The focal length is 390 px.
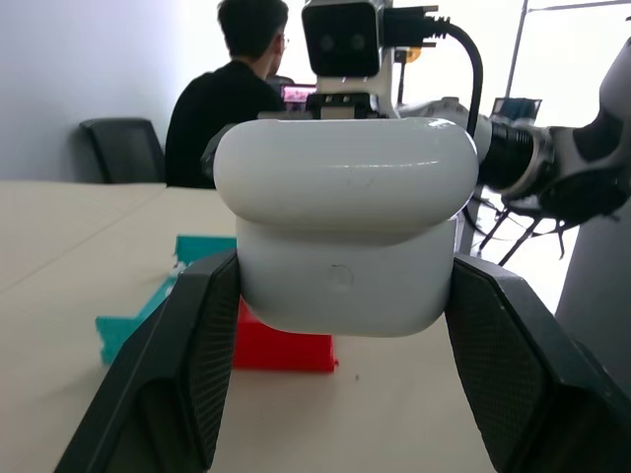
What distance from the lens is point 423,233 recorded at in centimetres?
8.3

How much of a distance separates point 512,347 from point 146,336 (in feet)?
0.200

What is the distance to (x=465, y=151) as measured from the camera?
0.252 ft

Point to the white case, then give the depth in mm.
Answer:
[344,227], 81 mm

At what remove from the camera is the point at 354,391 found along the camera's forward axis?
0.269 meters

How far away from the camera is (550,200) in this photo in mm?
339

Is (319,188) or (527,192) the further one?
(527,192)

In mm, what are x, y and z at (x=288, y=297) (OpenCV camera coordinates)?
(-6, 14, 90)

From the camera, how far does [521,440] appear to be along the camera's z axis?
63 mm

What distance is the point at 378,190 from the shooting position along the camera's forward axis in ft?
0.247

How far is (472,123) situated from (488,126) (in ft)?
0.138

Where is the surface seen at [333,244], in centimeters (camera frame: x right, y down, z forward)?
(0.4, 0.2, 8.5)

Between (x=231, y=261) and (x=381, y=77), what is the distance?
0.175 metres

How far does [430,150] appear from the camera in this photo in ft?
0.247

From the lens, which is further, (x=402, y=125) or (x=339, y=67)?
(x=339, y=67)

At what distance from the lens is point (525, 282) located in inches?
2.95

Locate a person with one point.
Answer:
(238,89)

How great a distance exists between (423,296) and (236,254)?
4.5 centimetres

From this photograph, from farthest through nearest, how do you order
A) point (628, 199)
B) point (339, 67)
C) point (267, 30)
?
point (267, 30), point (628, 199), point (339, 67)
